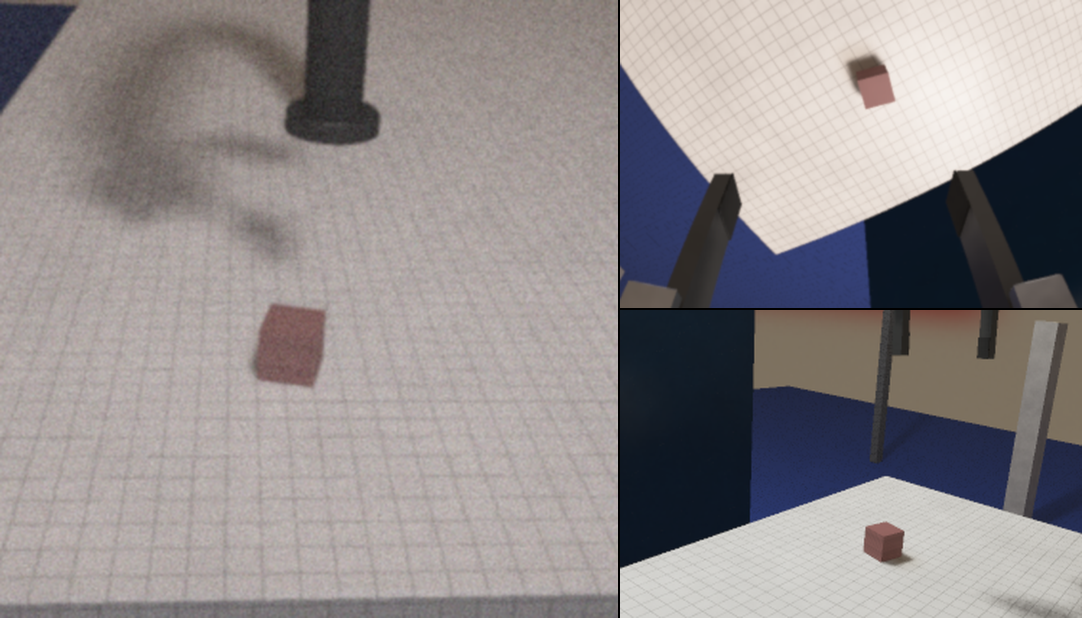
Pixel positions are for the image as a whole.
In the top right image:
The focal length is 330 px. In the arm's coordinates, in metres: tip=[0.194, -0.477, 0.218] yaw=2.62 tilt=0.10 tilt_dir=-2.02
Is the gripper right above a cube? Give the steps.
Cube: pixel (874, 86)
Going straight down, the gripper lands at: (843, 57)
Gap right in the image: about 0.031 m
Gap up in the image: about -0.022 m
Image right, in the arm's axes = (cos(yaw), sin(yaw)) = (cos(2.62), sin(2.62)) = (-0.867, 0.498)
Image up, in the arm's axes = (-sin(yaw), cos(yaw)) = (-0.498, -0.867)
Move = gap right * image right + gap up * image up = 0.031 * (-0.867, 0.498) + (-0.022) * (-0.498, -0.867) = (-0.016, 0.035) m
New position = tip + move = (0.194, -0.477) + (-0.016, 0.035) = (0.178, -0.442) m
Distance to move = sqrt((-0.016)^2 + 0.035^2) = 0.038 m
Lined up (within 0.02 m)? 0.038 >= 0.02, so no
